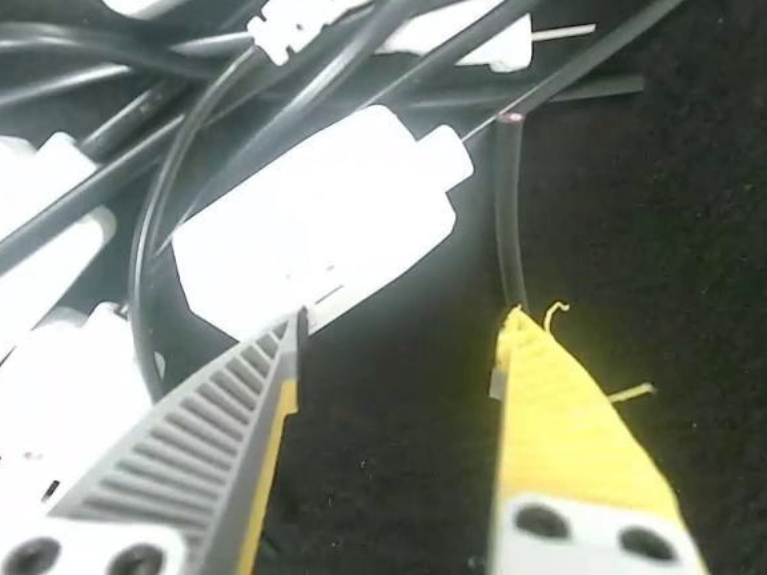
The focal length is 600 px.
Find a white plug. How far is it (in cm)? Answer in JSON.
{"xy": [324, 222], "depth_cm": 11.1}
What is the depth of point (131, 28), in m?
0.111
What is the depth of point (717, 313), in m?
0.141
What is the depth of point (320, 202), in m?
0.110
